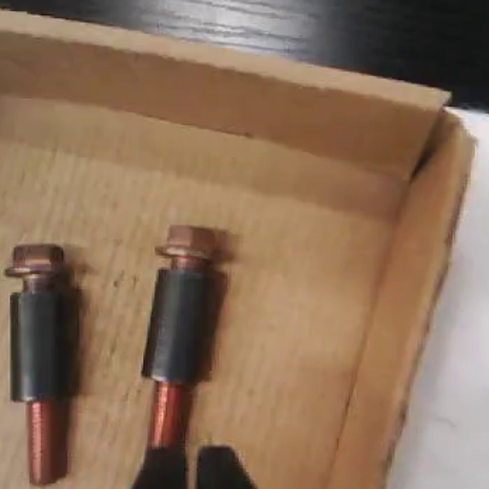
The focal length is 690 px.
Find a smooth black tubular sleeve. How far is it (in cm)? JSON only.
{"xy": [179, 322], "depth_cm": 21.2}
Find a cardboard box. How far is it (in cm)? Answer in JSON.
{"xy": [16, 127], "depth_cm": 24.4}
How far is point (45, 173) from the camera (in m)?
0.240
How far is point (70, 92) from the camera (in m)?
0.232
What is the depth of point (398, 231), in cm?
21.3
